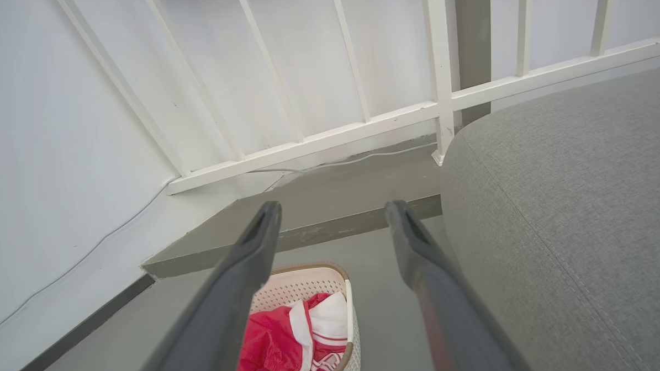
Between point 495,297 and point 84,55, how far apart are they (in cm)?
99.5

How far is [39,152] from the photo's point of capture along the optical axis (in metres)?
0.637

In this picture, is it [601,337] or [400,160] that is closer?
[601,337]

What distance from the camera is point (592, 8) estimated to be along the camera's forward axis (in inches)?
25.51

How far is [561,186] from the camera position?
0.884 ft

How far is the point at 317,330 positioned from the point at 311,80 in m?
0.769

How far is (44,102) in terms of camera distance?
24.42 inches

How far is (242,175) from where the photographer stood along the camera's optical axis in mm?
1027

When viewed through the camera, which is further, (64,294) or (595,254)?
(64,294)

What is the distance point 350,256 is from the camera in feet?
2.365

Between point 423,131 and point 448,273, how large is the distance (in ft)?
3.197

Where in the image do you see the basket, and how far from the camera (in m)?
[304, 284], 0.580 m

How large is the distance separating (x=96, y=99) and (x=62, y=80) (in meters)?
0.080

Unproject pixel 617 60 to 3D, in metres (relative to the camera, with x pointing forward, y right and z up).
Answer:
(0.648, 0.730, 0.317)

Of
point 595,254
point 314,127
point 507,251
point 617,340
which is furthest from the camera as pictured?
point 314,127

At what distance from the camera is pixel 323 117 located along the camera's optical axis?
1.009 m

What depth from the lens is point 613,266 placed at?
19.9cm

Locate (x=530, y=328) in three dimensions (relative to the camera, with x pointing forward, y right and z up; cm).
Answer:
(24.2, 18.4, -13.1)
